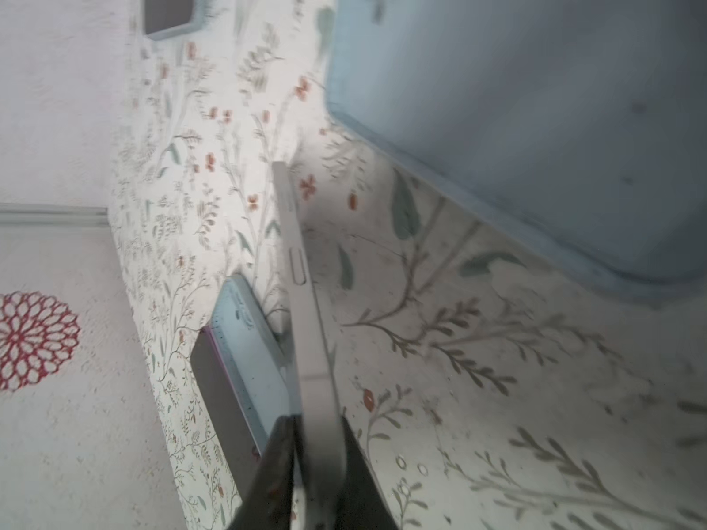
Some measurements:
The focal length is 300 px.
Distance from the spot at (299, 28) to the spot at (380, 189)? In centimeters, please. Roughly is fine.
11
Depth reading at the spot at (412, 391)? In centimeters, please. Roughly is fine.
15
Is the spot at (155, 217) further away from the camera than the spot at (299, 28)? Yes or no?
yes
